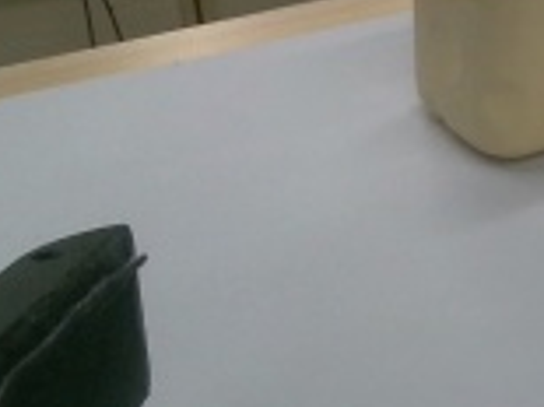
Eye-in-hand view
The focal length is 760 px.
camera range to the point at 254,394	23.7 cm
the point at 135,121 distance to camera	39.0 cm
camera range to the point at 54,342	7.6 cm
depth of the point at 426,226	29.4 cm
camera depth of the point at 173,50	50.9 cm
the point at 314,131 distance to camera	36.3 cm
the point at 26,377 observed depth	7.2 cm
